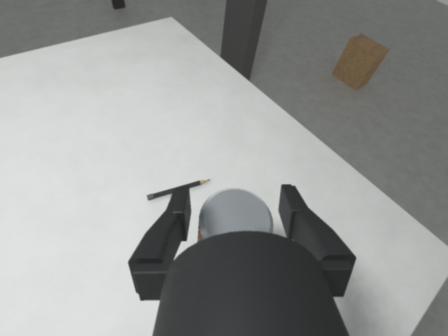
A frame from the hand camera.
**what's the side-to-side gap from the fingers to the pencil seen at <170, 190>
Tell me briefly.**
Looks like 8.1 centimetres to the left.

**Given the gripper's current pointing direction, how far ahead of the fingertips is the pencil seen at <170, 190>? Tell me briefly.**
It's 13.7 centimetres.

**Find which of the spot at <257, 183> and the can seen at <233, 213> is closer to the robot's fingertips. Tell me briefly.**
The can seen at <233, 213> is closer.

